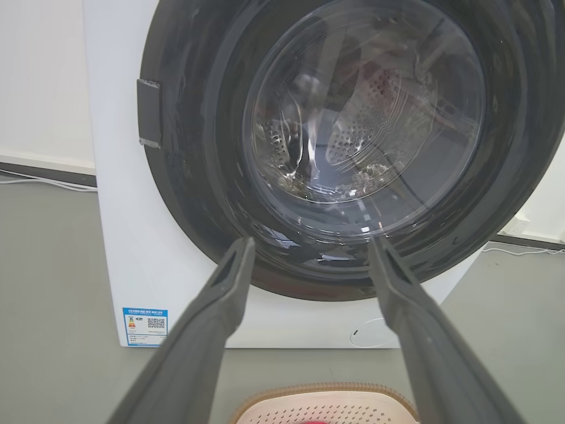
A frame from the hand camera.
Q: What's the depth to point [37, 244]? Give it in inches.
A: 31.2
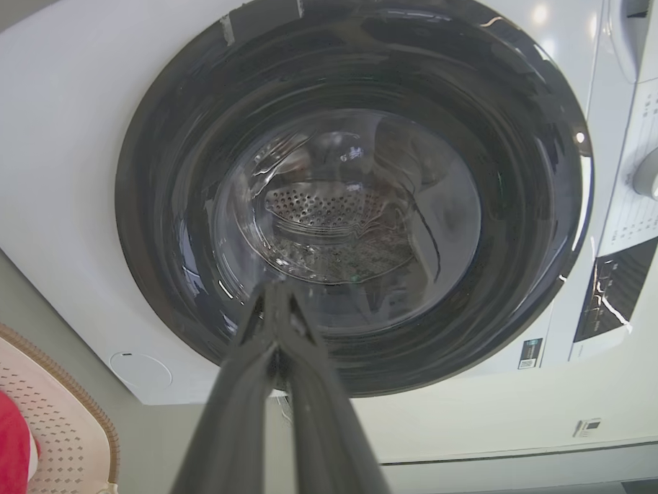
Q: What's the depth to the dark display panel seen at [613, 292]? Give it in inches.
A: 21.8
